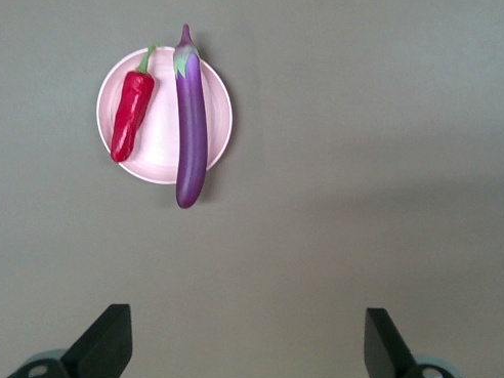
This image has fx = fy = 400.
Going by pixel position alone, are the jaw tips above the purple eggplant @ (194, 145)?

no

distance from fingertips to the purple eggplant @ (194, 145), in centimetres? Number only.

40.7

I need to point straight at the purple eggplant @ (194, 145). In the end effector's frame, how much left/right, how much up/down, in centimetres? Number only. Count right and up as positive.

(-9.9, 7.7)

